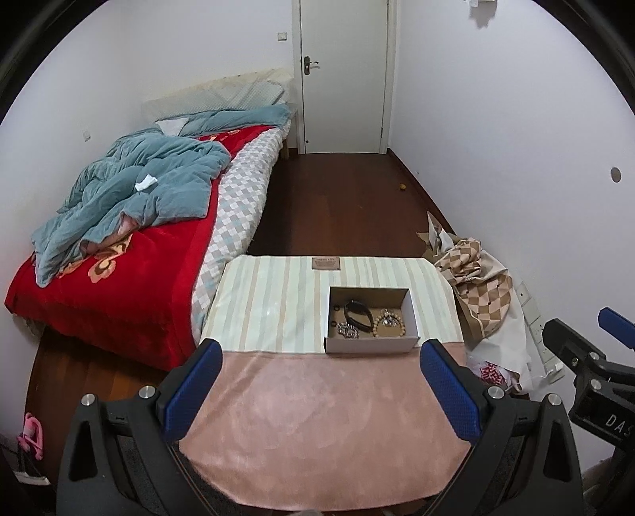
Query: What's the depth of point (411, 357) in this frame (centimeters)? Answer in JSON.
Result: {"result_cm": 46.3}
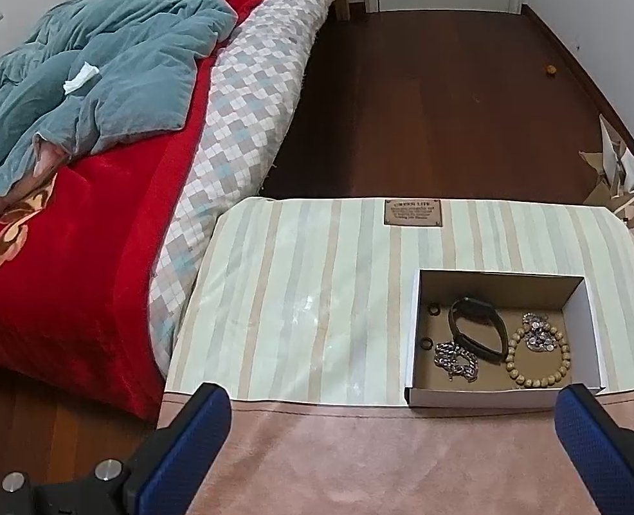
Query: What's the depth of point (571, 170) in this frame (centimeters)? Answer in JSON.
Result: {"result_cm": 108.0}
